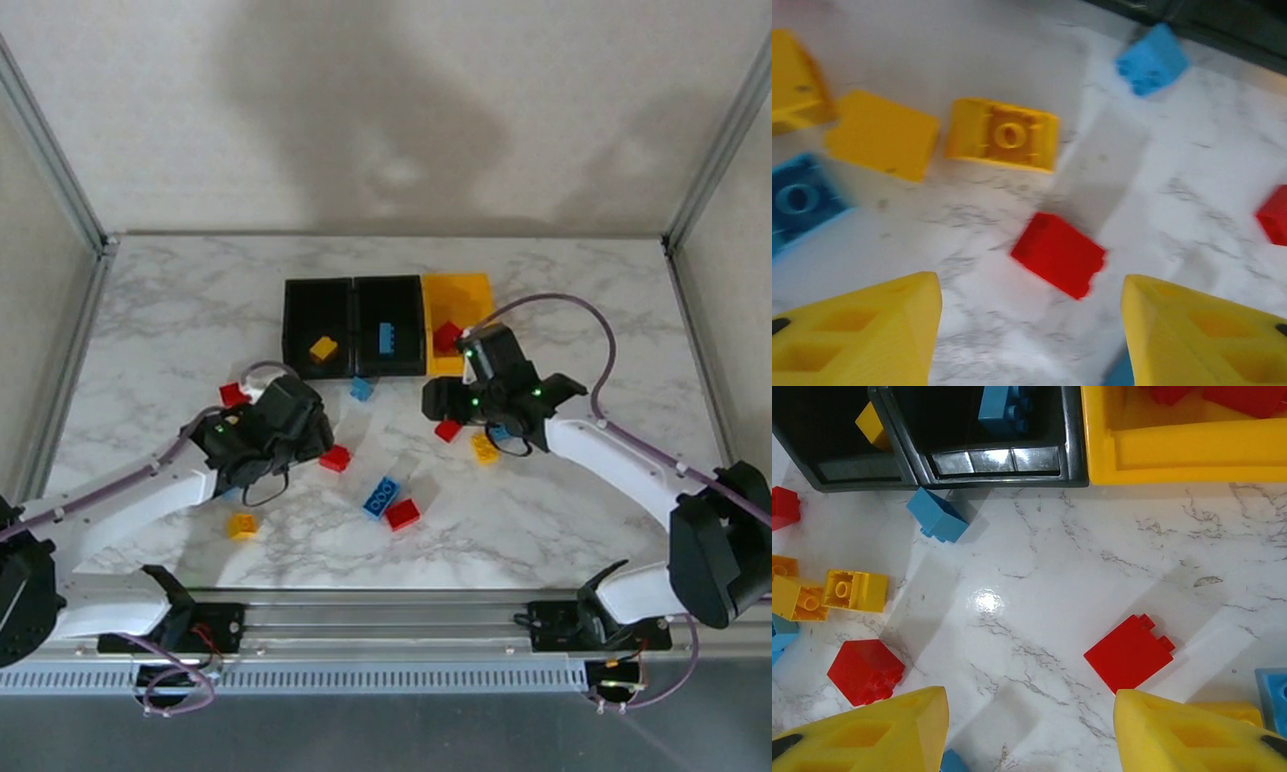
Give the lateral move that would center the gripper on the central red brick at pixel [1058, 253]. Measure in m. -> right: 0.013
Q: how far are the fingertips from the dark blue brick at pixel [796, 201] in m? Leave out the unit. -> 0.116
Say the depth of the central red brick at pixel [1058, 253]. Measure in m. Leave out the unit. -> 0.162
